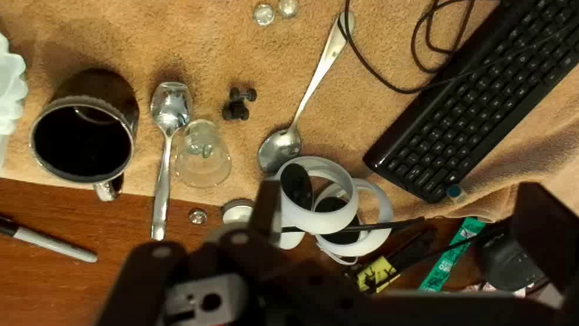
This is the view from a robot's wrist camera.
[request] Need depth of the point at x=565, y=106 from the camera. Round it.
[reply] 53 cm
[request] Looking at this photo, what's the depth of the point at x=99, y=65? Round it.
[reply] 39 cm
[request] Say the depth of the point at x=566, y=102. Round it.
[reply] 52 cm
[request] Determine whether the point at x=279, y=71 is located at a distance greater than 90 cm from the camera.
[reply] no
